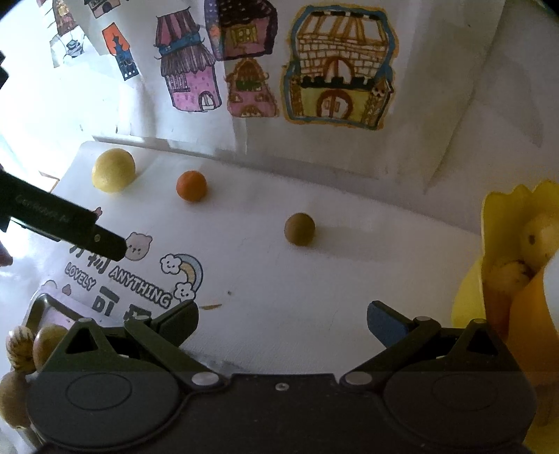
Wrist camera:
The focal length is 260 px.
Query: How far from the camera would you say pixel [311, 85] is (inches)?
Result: The depth is 6.7 in.
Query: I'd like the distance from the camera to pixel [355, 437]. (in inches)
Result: It's 1.5 in away.
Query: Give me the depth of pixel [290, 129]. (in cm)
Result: Approximately 21.2 cm.
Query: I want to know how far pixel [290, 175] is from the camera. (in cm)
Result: Roughly 27.2 cm from the viewpoint.
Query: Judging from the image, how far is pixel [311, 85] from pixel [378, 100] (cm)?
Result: roughly 5.2 cm
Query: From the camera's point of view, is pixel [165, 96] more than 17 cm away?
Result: Yes.
